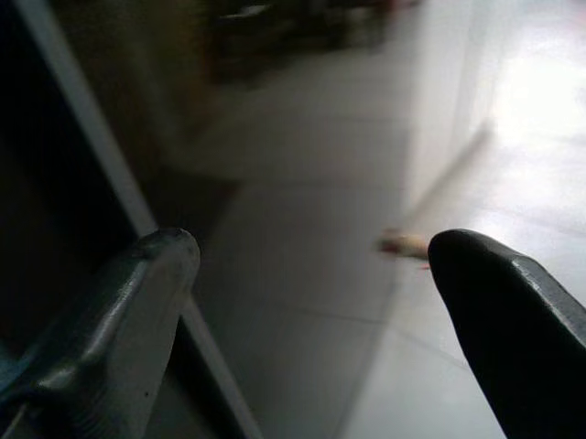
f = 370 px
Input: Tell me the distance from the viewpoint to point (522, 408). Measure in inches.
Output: 2.7
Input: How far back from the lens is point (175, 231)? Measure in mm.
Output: 95
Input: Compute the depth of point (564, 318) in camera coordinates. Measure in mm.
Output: 63
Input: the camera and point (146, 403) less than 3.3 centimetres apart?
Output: No.
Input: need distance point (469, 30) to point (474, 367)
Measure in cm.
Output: 100.3
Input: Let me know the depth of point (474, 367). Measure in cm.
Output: 8.2
